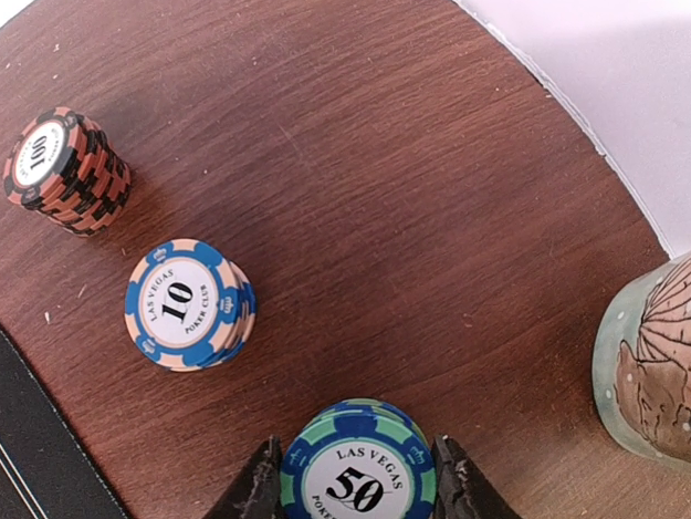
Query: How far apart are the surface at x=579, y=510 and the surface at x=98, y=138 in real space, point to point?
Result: 8.9 inches
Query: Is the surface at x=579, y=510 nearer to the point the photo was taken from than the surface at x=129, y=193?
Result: yep
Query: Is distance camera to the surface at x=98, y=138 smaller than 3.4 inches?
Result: nope
